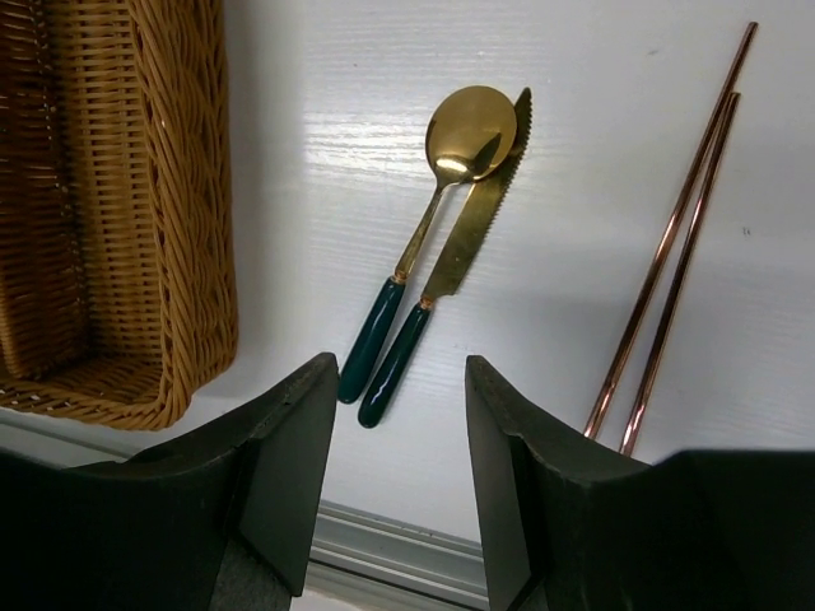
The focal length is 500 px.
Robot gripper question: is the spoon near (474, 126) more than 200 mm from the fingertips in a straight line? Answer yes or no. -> No.
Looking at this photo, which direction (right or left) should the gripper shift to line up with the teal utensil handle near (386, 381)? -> Left.
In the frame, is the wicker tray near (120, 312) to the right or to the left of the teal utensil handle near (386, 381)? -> Left.
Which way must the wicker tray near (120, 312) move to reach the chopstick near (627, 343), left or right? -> Right.
